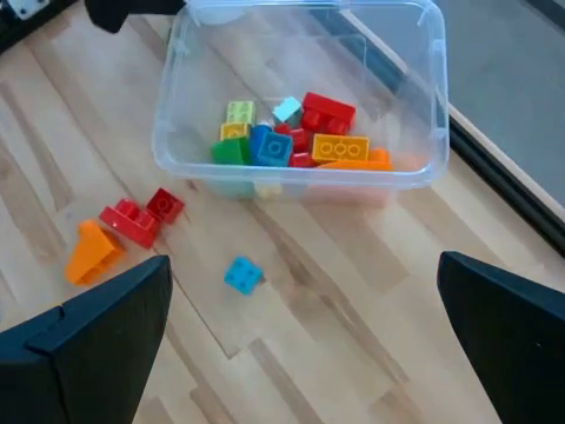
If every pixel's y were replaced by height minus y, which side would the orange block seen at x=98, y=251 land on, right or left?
left

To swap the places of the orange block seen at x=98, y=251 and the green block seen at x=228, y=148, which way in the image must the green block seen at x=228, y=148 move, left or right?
left

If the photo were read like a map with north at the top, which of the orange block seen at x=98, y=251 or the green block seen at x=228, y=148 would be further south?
the orange block

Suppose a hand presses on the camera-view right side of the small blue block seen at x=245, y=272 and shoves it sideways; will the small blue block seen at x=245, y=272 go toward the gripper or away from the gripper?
away from the gripper

